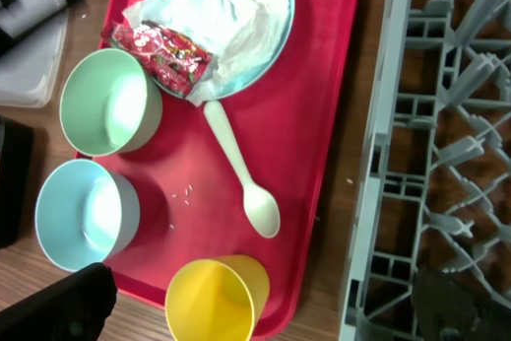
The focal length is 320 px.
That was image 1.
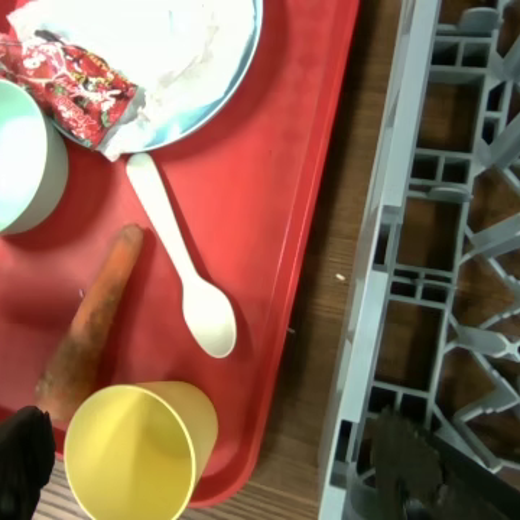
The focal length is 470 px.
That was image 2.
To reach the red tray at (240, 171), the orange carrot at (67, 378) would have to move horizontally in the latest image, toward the right.
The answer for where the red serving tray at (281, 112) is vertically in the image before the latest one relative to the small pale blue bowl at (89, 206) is up.
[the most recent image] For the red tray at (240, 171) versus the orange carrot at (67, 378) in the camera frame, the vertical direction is up.
